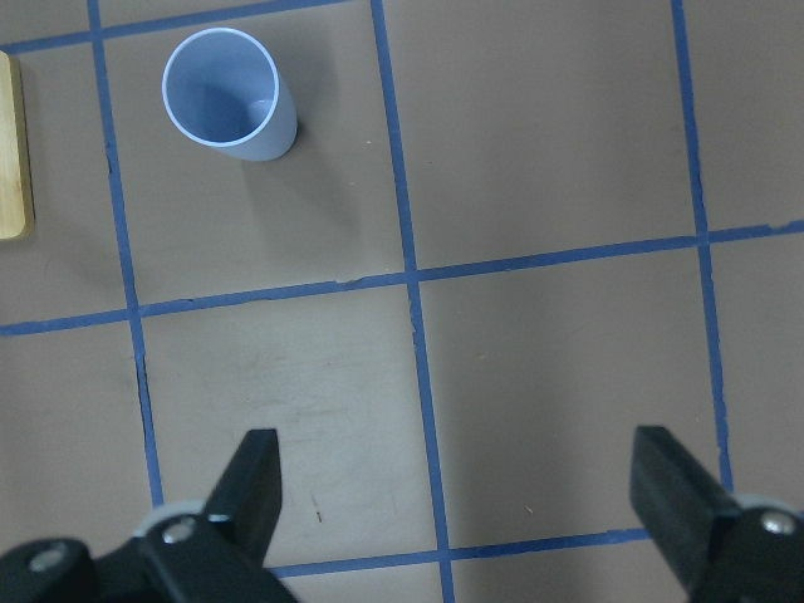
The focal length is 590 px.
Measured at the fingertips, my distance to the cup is 394mm.
